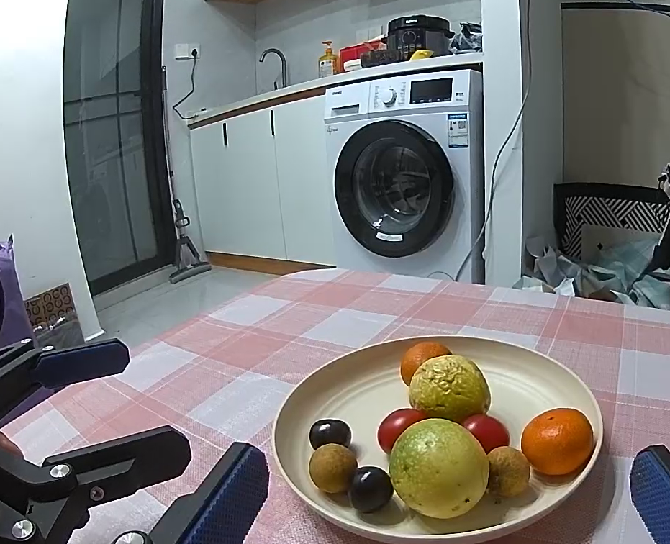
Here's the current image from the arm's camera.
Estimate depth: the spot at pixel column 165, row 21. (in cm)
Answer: 240.8
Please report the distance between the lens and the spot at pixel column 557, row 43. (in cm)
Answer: 147.3
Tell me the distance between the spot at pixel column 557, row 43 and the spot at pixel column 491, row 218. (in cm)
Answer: 85.5
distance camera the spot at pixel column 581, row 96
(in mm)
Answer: 1549
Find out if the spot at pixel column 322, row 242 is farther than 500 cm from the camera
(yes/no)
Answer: no
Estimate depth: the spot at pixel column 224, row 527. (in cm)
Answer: 8.5
